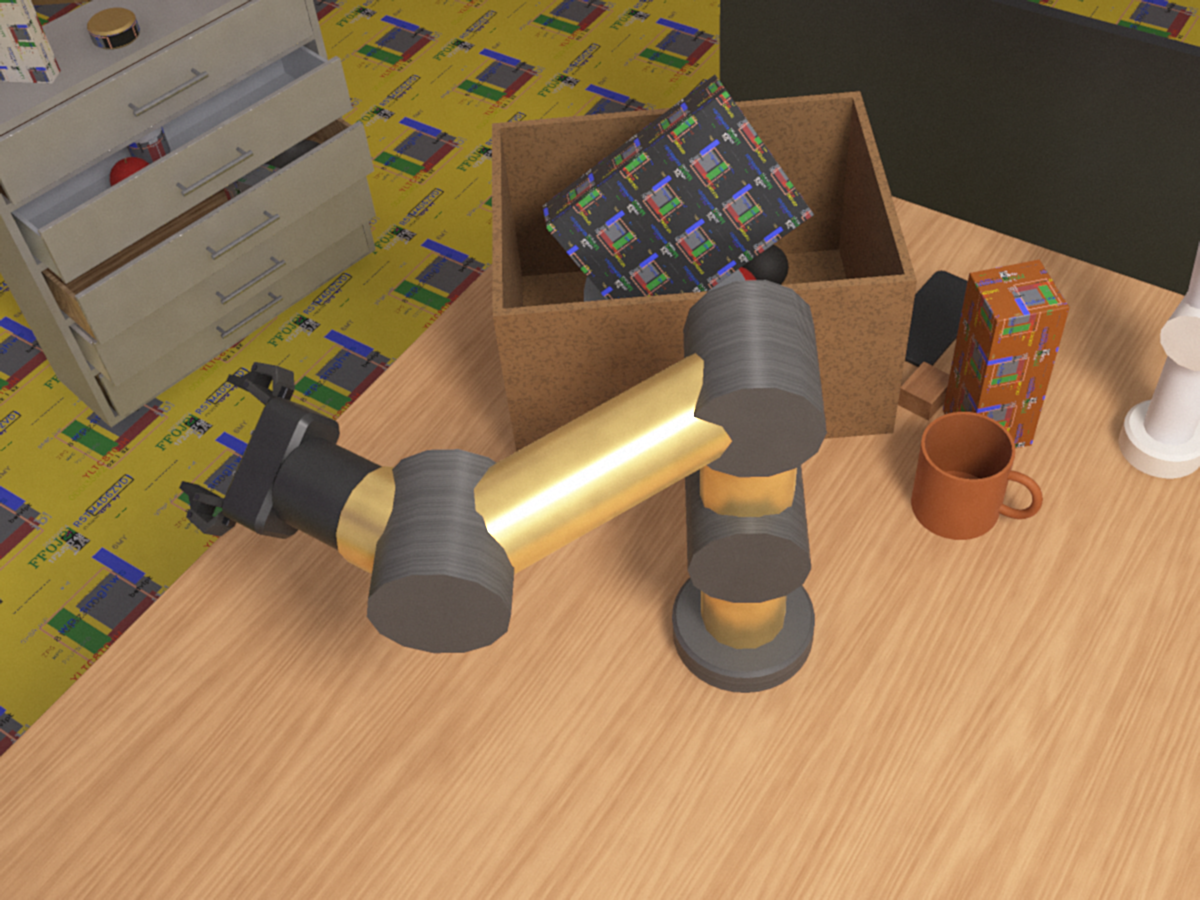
> How far is it from the box at (x=677, y=202) over to the block at (x=924, y=391)?
About 0.35 meters.
> Estimate the camera's range to point (x=918, y=383).
1.45 meters from the camera.
> Roughly how far is the phone at (x=935, y=318) from point (x=1018, y=395) in the actual scene?
Somewhere around 0.21 meters.
> Find the depth of the box at (x=677, y=202).
I'd say 1.31 meters.
> What distance separates the block at (x=924, y=391) from the camera?
1.44 meters.
> depth from camera for the phone at (x=935, y=318)
It's 1.54 meters away.
